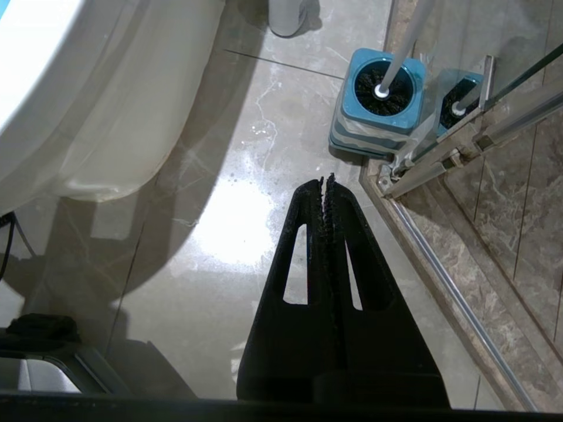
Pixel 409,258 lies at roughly 25 inches from the camera.
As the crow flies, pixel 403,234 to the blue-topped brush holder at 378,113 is 8 inches.
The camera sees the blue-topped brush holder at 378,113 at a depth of 20 inches.
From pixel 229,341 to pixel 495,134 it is 19 inches.
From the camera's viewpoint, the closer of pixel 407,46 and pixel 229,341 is pixel 407,46.
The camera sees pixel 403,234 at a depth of 24 inches.
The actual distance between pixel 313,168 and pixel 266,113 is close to 5 inches.
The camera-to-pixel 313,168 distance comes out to 26 inches.
